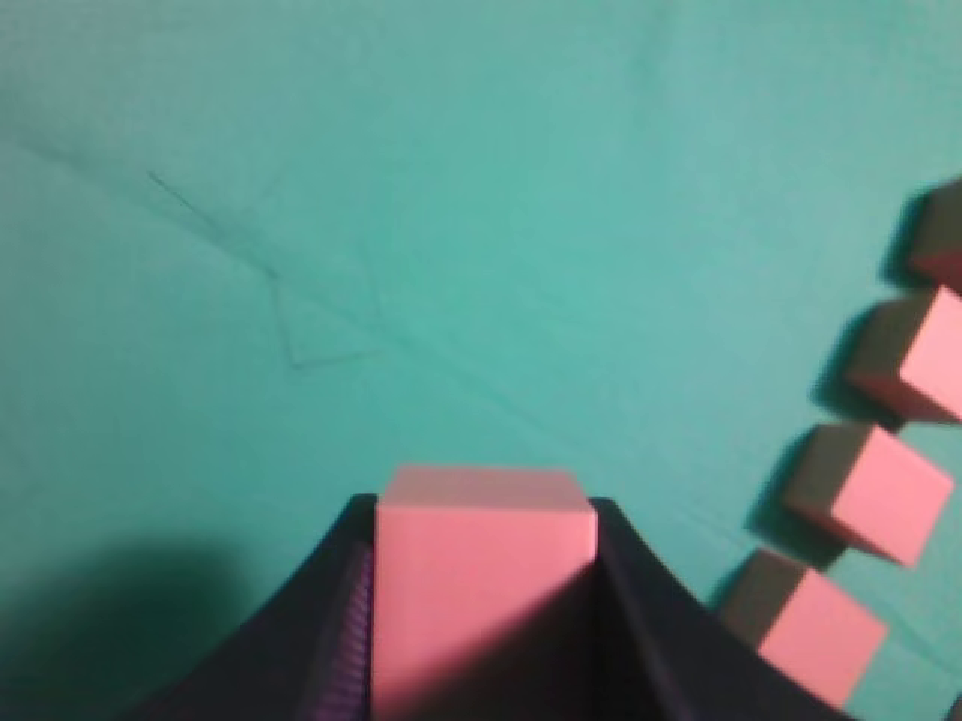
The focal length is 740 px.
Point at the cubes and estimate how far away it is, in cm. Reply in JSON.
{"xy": [871, 488], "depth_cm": 22.1}
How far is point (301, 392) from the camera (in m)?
0.229
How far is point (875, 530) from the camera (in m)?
0.221
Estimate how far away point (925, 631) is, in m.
0.253
